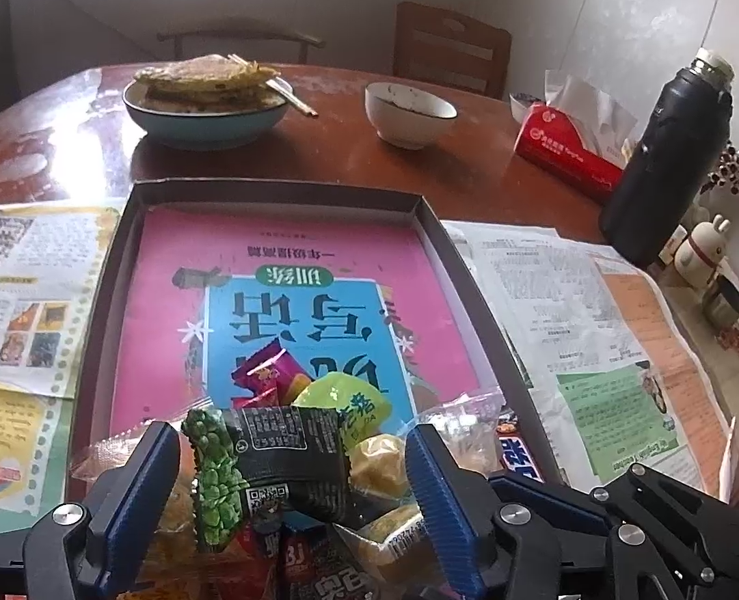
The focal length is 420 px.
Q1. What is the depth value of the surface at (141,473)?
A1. 7.8 cm.

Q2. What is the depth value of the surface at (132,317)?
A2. 21.7 cm.

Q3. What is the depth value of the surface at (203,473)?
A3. 12.4 cm.

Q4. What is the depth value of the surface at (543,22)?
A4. 101.9 cm.

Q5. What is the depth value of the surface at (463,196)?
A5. 44.8 cm.

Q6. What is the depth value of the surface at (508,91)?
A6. 124.4 cm.

